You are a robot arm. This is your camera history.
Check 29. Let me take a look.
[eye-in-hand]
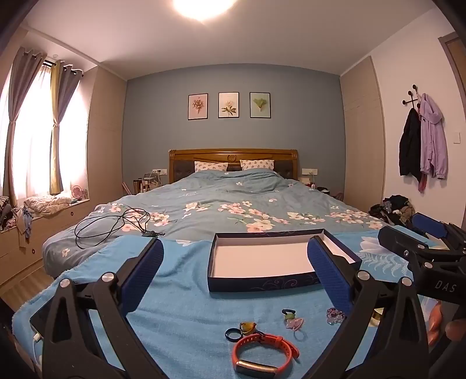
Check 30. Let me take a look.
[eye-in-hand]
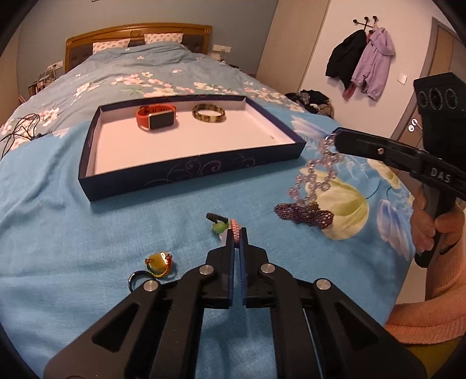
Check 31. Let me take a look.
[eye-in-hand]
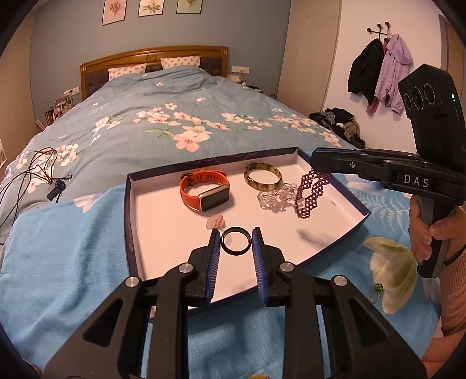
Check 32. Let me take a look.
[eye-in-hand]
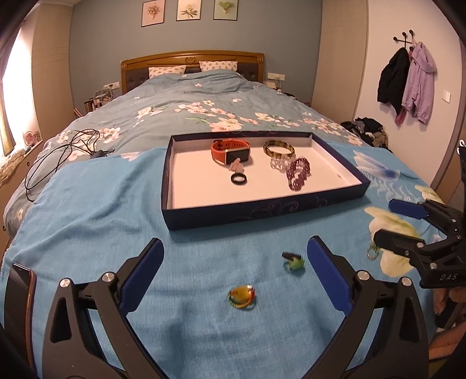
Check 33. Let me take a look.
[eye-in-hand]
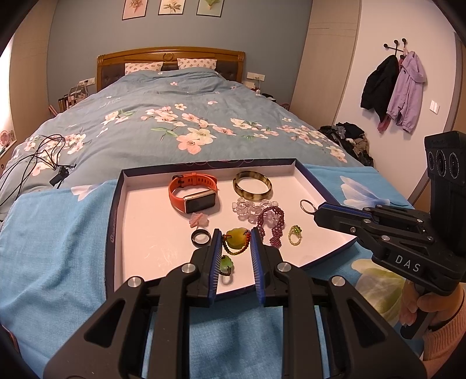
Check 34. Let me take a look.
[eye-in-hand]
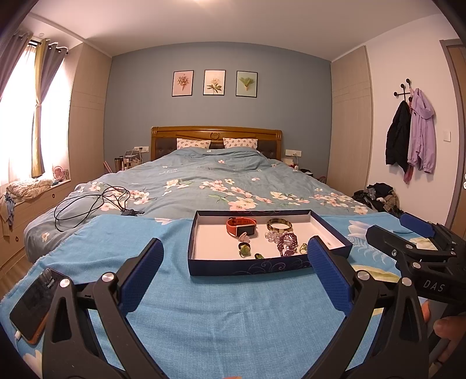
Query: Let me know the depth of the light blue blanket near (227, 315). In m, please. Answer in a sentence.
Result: The image puts the light blue blanket near (227, 315) at a depth of 0.2 m.
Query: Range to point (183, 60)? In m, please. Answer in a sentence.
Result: Measured from the camera, point (183, 60) is 2.0 m away.
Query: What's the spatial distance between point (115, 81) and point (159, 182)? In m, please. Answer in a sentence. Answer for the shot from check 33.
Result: Point (115, 81) and point (159, 182) sit about 2.1 m from each other.
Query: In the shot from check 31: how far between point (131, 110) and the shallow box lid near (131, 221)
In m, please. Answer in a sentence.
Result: Point (131, 110) and the shallow box lid near (131, 221) are 0.7 m apart.
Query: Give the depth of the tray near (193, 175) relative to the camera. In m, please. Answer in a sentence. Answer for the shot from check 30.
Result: In camera coordinates, the tray near (193, 175) has a depth of 0.2 m.
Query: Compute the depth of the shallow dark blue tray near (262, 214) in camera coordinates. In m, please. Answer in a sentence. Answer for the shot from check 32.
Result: The camera is separated from the shallow dark blue tray near (262, 214) by 0.2 m.
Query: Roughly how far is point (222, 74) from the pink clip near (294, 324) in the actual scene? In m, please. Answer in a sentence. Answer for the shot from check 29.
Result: Measured point to point, point (222, 74) and the pink clip near (294, 324) are 2.8 m apart.
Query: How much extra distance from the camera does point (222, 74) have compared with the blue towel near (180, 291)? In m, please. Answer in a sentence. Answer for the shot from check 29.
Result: The camera's distance to point (222, 74) is greater than its distance to the blue towel near (180, 291) by 2.0 m.
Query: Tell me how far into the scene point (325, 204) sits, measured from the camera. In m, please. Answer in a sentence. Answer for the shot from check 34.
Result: Point (325, 204) lies at roughly 0.8 m from the camera.
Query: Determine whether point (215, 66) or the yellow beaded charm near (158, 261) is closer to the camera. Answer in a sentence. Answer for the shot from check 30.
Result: Between point (215, 66) and the yellow beaded charm near (158, 261), the one more in the foreground is the yellow beaded charm near (158, 261).
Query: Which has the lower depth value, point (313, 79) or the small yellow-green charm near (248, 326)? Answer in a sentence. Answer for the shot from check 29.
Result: From the camera's viewpoint, the closer of point (313, 79) and the small yellow-green charm near (248, 326) is the small yellow-green charm near (248, 326).
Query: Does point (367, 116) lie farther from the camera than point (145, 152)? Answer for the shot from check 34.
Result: Nope
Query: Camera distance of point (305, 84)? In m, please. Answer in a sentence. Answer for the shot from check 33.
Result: Along the camera's viewing axis, point (305, 84) is 2.0 m out.
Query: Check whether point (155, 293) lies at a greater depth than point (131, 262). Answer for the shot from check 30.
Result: Nope
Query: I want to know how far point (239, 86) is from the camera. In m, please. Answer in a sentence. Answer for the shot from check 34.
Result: Measured from the camera, point (239, 86) is 2.2 m away.
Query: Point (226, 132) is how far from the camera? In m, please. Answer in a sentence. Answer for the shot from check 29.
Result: The distance between the lens and point (226, 132) is 2.4 m.
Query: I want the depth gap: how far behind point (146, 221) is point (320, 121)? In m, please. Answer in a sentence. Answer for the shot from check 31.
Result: The camera's distance to point (320, 121) is greater than its distance to point (146, 221) by 1.3 m.
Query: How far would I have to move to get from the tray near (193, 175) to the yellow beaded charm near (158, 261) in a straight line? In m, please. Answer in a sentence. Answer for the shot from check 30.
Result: The straight-line distance between the tray near (193, 175) and the yellow beaded charm near (158, 261) is 0.1 m.
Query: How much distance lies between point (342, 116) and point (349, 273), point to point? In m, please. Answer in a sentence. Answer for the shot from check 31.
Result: The distance from point (342, 116) to point (349, 273) is 1.7 m.
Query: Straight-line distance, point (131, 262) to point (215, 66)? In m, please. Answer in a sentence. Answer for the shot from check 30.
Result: The actual distance between point (131, 262) and point (215, 66) is close to 1.4 m.
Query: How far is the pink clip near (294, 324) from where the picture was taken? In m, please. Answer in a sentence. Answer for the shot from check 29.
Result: The camera sees the pink clip near (294, 324) at a depth of 0.2 m.
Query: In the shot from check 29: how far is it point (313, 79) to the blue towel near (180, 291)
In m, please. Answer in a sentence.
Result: Point (313, 79) and the blue towel near (180, 291) sit about 3.0 m from each other.
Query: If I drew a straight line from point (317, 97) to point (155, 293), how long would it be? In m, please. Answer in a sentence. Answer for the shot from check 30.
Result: The distance separating point (317, 97) and point (155, 293) is roughly 1.9 m.
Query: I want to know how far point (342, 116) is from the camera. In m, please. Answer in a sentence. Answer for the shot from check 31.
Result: The camera is separated from point (342, 116) by 1.4 m.
